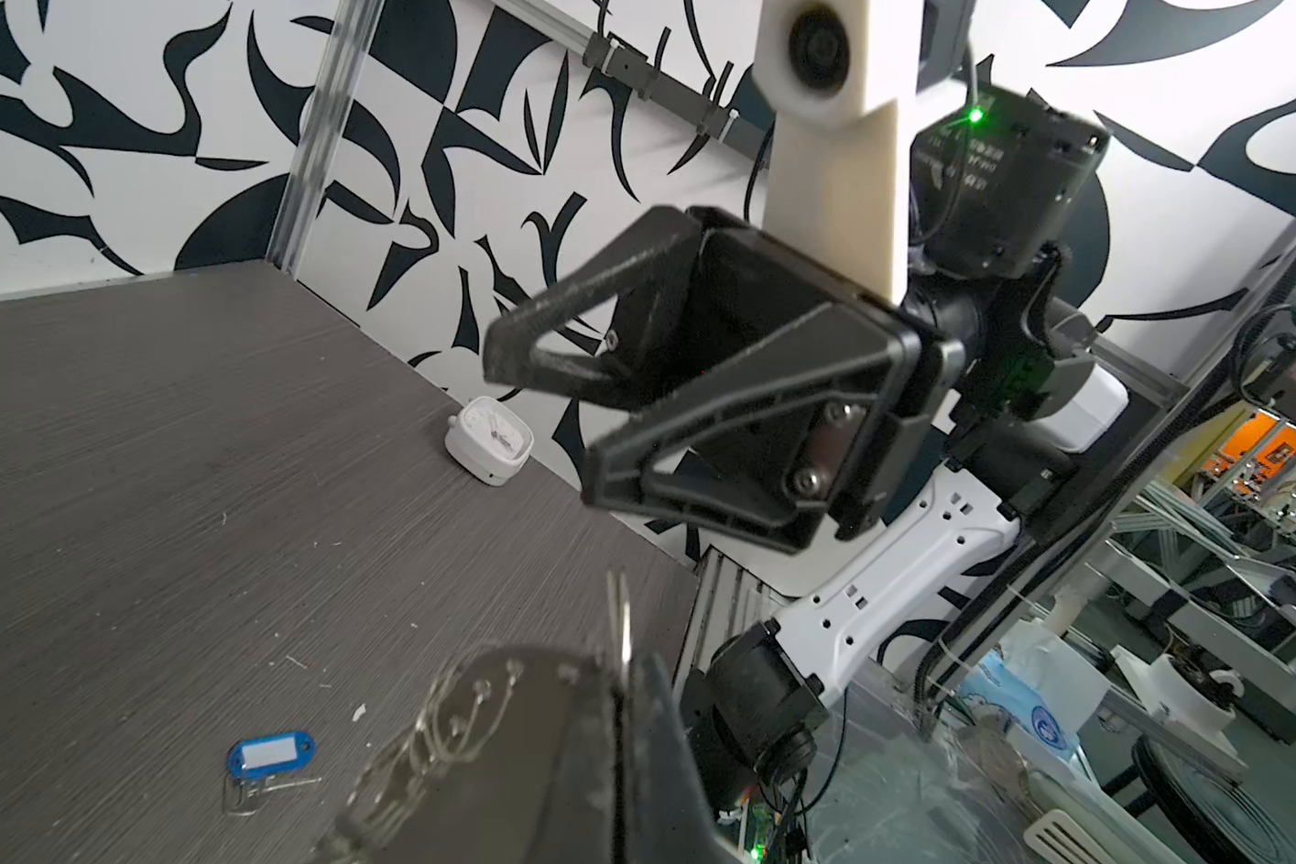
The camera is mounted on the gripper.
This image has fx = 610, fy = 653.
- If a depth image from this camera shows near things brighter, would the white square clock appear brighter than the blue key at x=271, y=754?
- No
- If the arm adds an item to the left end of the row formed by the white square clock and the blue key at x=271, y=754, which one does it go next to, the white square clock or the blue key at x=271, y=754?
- The blue key
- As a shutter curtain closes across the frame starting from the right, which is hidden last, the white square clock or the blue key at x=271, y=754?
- The blue key
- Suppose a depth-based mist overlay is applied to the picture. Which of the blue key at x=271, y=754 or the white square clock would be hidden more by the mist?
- The white square clock
